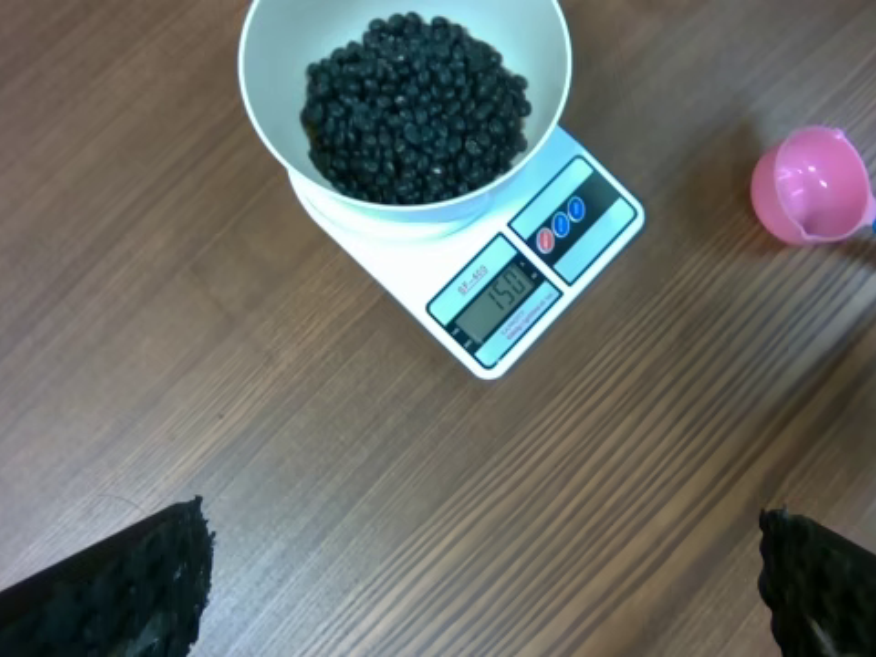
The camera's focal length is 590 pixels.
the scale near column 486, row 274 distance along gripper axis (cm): 26.9
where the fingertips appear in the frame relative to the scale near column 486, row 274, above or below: below
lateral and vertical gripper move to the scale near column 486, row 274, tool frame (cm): left 0.7, down 5.7
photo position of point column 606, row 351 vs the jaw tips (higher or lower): higher
